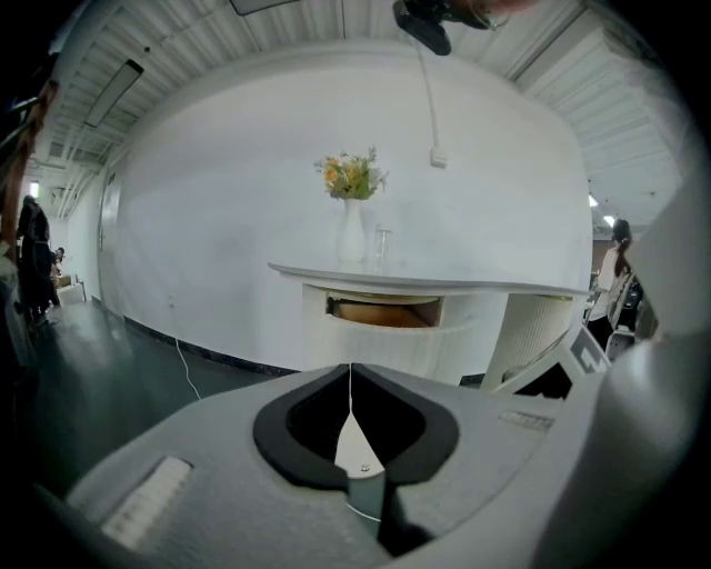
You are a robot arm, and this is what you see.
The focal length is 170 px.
Point (382, 230) from point (204, 213), distance? (Unit: centimeters) Round it. about 106 centimetres
Point (237, 169) from point (240, 262), distance? (Unit: centimeters) Round it. about 56 centimetres
Point (500, 251) from point (446, 189), distance? (Unit: centimeters) Round it. about 48 centimetres
Check: point (237, 169) nearer than 200 centimetres to camera? yep
